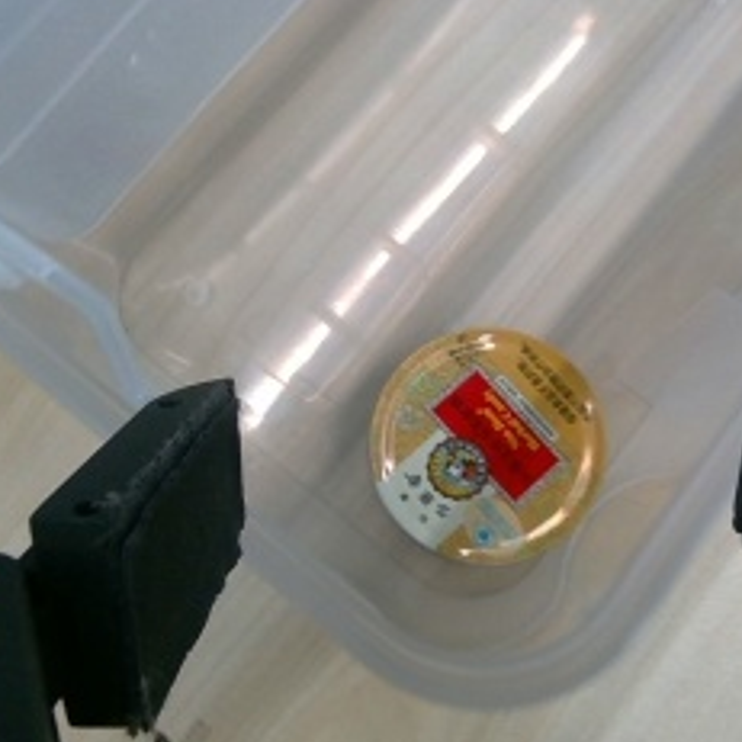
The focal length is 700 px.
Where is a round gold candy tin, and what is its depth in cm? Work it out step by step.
Pixel: (489, 435)
Edges: (371, 446), (602, 446)
Size in pixels = 602 - 371 = 231 px
Physical size ≈ 6.8 cm
Depth = focal length × physical size / size in pixels = 700 × 6.8 / 231 = 20.6 cm
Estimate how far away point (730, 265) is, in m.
0.242
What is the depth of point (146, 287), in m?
0.246
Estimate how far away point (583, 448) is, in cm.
20.4
